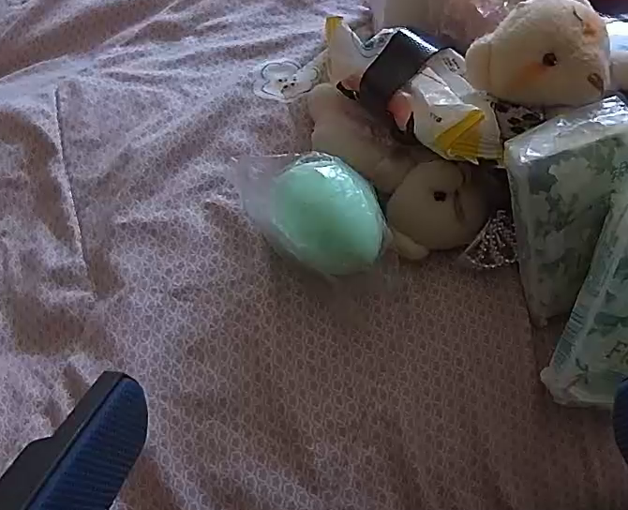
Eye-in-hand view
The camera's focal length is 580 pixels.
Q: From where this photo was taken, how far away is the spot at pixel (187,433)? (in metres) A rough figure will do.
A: 0.20 metres
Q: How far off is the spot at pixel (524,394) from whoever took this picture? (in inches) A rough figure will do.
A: 8 inches
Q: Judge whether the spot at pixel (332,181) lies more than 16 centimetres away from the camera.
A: yes
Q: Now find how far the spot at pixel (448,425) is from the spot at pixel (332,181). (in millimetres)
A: 100 millimetres
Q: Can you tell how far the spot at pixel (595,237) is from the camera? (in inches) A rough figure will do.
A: 8 inches
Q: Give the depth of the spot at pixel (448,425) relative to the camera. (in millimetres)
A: 203 millimetres
